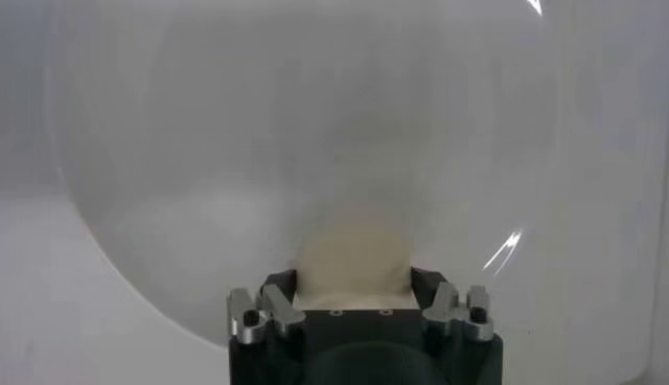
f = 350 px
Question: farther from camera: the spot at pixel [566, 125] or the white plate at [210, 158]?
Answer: spot at pixel [566, 125]

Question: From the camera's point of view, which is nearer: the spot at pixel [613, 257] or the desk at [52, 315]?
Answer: desk at [52, 315]

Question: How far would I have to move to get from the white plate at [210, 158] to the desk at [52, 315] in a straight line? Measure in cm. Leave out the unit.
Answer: 12.9

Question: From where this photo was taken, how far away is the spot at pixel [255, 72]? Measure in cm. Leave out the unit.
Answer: 20.4

